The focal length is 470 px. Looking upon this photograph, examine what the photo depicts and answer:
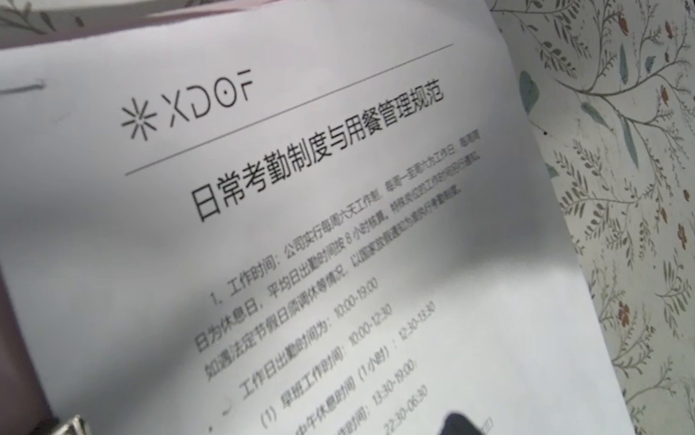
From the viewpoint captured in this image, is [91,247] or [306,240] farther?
[306,240]

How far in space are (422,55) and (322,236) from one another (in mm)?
89

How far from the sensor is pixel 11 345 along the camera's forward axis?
9.0 centimetres

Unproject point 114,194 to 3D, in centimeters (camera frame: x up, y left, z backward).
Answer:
(0.5, 5.7, -10.6)

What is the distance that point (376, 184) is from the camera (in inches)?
6.75

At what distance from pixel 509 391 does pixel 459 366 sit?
0.034 metres

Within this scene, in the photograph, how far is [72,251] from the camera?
98mm

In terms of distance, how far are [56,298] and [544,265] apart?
0.210 m

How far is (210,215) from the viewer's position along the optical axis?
0.124 metres

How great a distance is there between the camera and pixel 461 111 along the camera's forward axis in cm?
20.8

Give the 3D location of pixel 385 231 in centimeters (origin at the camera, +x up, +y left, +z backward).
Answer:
(-0.4, -1.2, -17.1)

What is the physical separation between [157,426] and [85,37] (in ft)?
0.292

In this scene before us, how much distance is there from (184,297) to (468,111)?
0.479 feet

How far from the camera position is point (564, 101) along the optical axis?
0.297 m

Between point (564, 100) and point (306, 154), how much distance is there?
0.205m

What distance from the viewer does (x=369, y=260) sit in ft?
0.538

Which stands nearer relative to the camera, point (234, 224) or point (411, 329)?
point (234, 224)

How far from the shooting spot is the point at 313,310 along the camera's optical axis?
145 millimetres

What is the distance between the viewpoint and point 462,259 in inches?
7.81

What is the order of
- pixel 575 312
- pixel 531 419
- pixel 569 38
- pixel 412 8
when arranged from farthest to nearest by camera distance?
pixel 569 38 → pixel 575 312 → pixel 531 419 → pixel 412 8

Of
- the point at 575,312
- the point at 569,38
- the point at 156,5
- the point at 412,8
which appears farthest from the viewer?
the point at 569,38

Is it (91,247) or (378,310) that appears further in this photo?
(378,310)

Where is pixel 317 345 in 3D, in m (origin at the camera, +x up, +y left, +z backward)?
(-0.035, 0.010, -0.145)
